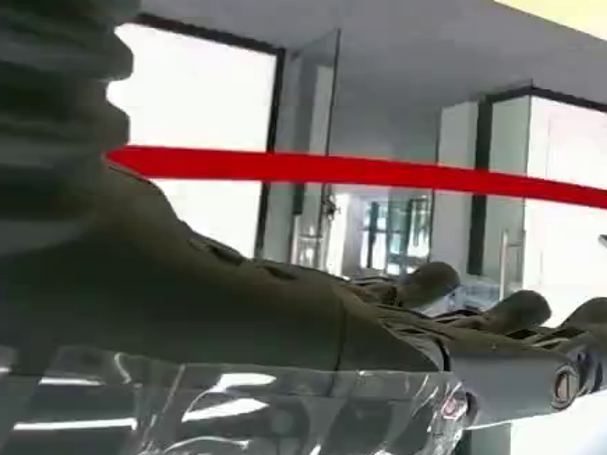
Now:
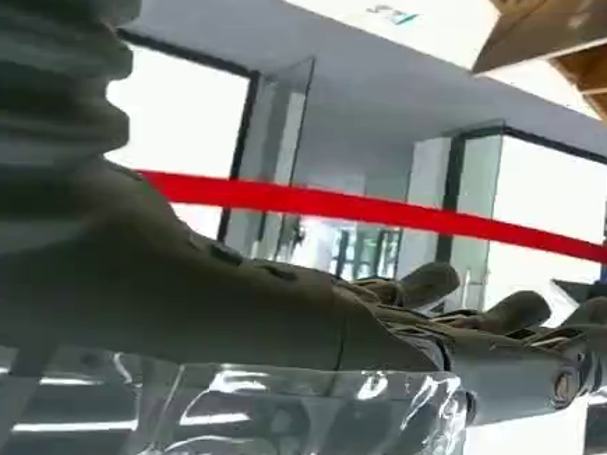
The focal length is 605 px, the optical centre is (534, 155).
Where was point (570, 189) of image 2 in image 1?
[600, 145]
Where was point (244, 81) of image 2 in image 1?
[271, 59]
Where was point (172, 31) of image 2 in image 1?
[194, 14]
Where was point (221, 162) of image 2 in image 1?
[256, 137]
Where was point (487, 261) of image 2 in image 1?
[524, 222]
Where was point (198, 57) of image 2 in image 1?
[225, 37]
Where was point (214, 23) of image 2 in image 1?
[239, 0]
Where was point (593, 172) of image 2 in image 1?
out of view
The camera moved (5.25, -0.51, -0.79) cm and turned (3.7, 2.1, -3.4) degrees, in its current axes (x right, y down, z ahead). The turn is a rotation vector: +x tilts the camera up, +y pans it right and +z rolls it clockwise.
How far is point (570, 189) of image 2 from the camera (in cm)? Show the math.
Match in image 1: (600, 145)
Lens distortion: small
Corrected for the turn = (600, 145) rotated by (-3.7, -2.1, 3.4) degrees = (577, 187)
Shift in x = 577 − 570 = 7 px, too small to triangulate
Depth ≈ 405.4 cm
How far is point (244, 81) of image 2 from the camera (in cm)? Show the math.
Match in image 1: (271, 59)
Lens distortion: small
Corrected for the turn = (271, 59) rotated by (-3.7, -2.1, 3.4) degrees = (252, 81)
Shift in x = 252 − 244 = 8 px, too small to triangulate
Depth ≈ 315.8 cm
